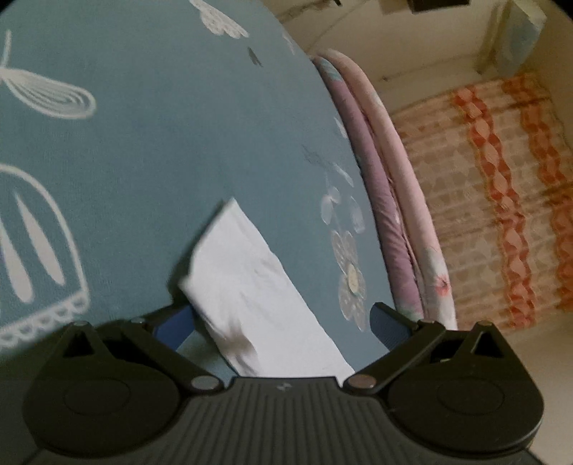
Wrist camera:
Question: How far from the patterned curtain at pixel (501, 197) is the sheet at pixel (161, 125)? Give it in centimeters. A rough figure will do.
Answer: approximately 259 centimeters

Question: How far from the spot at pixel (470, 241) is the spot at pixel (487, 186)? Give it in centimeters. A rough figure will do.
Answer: approximately 52 centimeters

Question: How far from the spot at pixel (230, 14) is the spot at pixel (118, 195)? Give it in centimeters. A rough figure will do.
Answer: approximately 33 centimeters

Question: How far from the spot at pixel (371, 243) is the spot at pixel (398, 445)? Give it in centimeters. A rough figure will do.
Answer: approximately 62 centimeters

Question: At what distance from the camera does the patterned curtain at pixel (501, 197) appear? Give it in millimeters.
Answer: approximately 1761 millimeters

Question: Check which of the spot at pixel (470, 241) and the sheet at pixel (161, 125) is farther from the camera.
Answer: the spot at pixel (470, 241)

